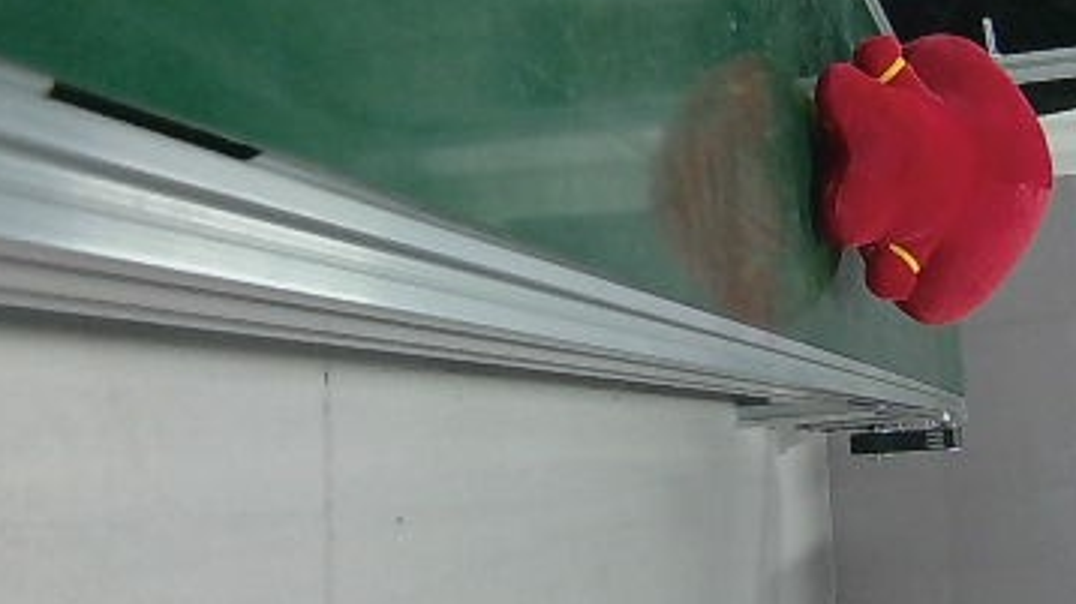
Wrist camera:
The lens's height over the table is 4.8 inches.
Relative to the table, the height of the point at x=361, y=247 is 0.0 inches.
